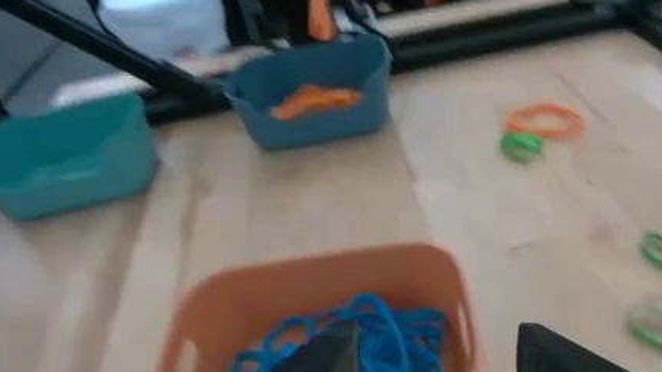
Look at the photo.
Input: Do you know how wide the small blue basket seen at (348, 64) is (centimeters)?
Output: roughly 14.0 centimeters
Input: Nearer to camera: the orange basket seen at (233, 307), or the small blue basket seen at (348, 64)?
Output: the orange basket
